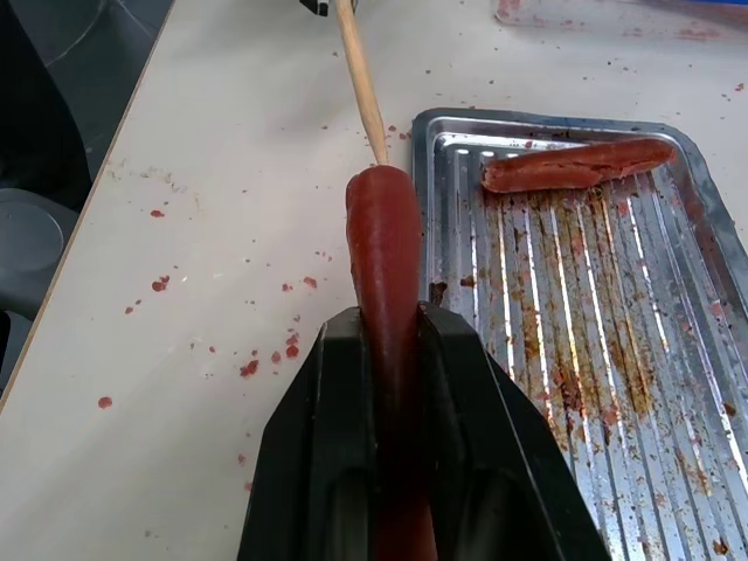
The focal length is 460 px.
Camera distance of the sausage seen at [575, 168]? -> 20.4 centimetres.
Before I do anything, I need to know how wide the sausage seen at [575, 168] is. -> Around 1.8 centimetres, I'd say.
